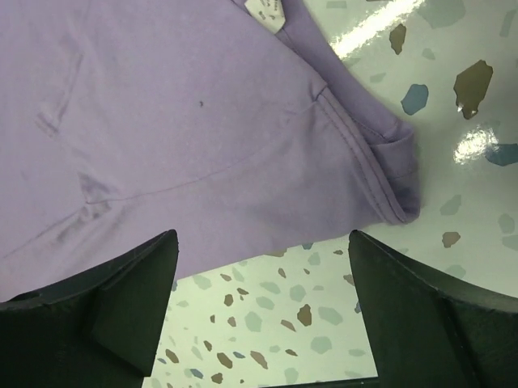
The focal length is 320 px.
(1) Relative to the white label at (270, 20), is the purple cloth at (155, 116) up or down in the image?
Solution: Down
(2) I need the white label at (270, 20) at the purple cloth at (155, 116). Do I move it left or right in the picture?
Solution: Left
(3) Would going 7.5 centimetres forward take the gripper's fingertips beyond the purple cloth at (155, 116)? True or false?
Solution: False
